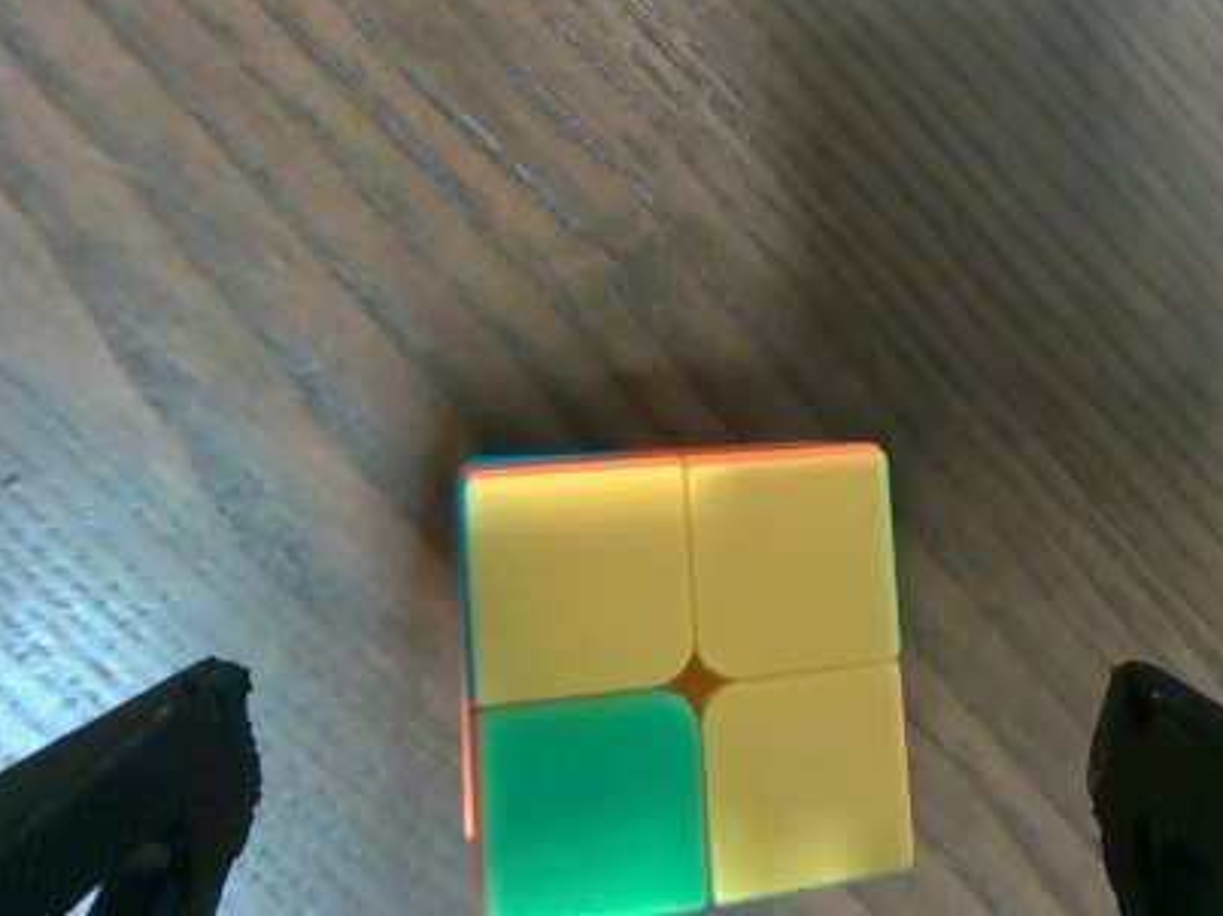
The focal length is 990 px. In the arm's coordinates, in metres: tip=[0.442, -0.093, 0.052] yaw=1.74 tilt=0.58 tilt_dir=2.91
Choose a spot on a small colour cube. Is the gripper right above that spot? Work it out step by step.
Small colour cube: at (684, 641)
Spot straight below the gripper: (624, 691)
Error right in the picture ≈ 0.007 m
Error up in the picture ≈ 0.005 m
Picture right, in the arm's axes = (cos(yaw), sin(yaw)) = (cos(1.74), sin(1.74)) = (-0.168, 0.986)
Picture up, in the arm's axes = (-sin(yaw), cos(yaw)) = (-0.986, -0.168)
Move = error right · picture right + error up · picture up = 0.007 · (-0.168, 0.986) + 0.005 · (-0.986, -0.168) = (-0.006, 0.006) m
Goal = tip + move = (0.442, -0.093) + (-0.006, 0.006) = (0.436, -0.087) m
Length of the move = √((-0.006)² + 0.006²) = 0.008 m
Lined up (within 0.02 m)? 0.008 < 0.02, so yes
